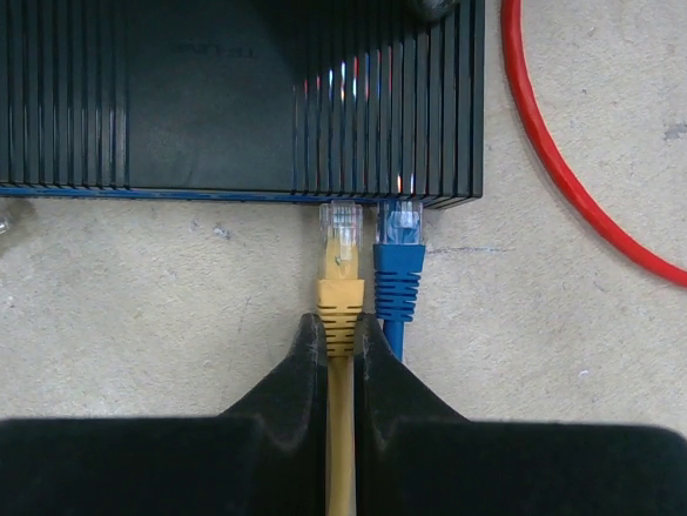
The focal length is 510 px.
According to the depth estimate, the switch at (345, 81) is 13 centimetres from the camera.
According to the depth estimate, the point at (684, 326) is 18 centimetres from the camera.
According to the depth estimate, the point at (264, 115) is 12 centimetres from the camera.
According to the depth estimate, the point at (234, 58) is 12 centimetres from the camera.
